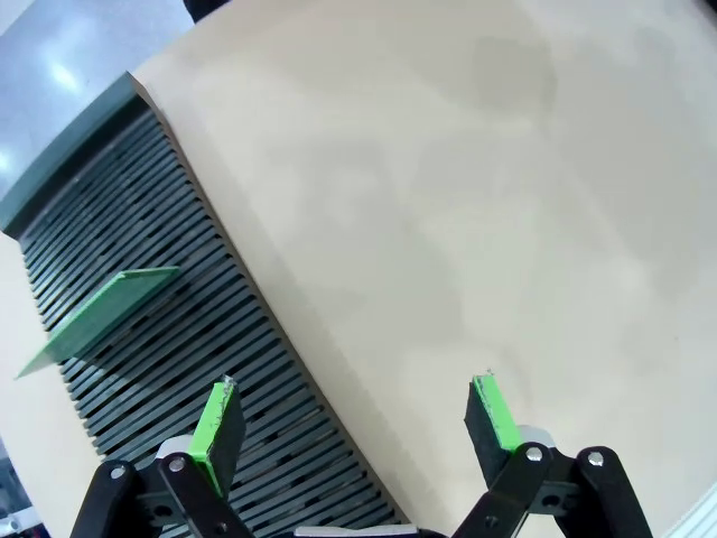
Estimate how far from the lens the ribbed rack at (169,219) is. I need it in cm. The ribbed rack at (169,219) sits about 26.2 centimeters away.
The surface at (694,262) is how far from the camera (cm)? It's 23.7 centimeters away.
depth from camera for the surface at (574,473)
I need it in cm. 8.7 centimeters, roughly.
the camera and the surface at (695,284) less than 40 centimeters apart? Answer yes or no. Yes.
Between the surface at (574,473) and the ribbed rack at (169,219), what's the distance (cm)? About 27.3 centimeters apart.
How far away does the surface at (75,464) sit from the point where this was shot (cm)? Approximately 26.5 centimeters.
